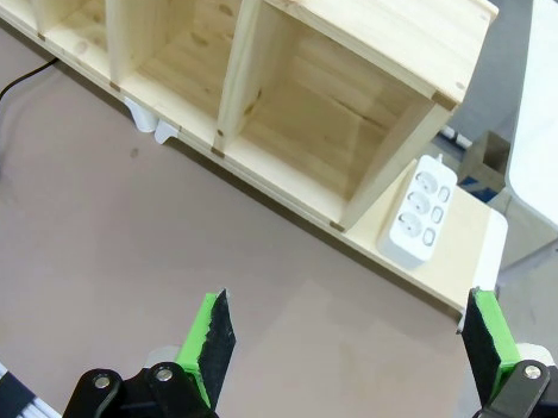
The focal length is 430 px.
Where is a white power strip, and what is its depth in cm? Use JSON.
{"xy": [408, 237], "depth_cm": 57.3}
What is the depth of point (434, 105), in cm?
36.5
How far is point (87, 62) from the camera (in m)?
0.552
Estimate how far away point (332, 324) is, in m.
0.573
